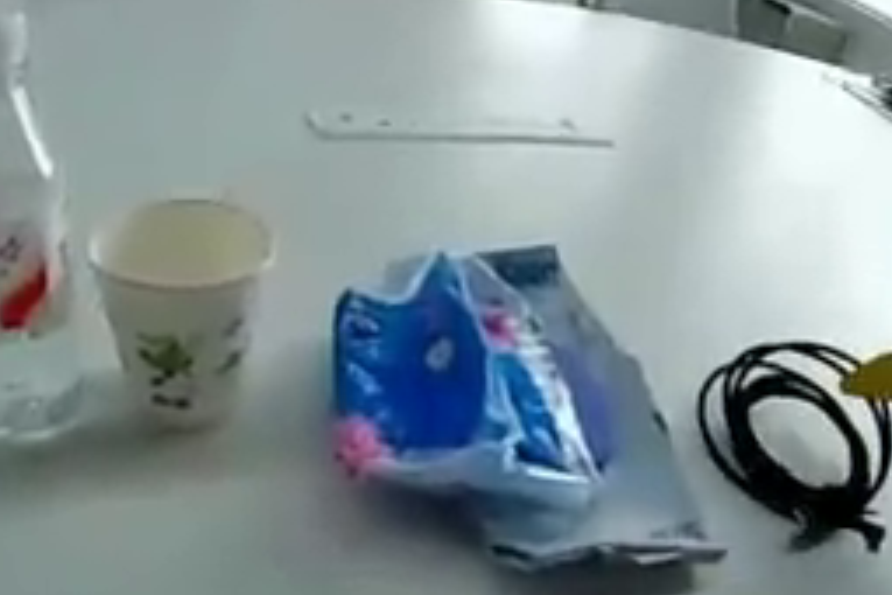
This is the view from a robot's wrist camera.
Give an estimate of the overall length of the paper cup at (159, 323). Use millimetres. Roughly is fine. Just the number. 95
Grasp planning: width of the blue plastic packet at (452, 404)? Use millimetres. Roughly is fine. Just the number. 109
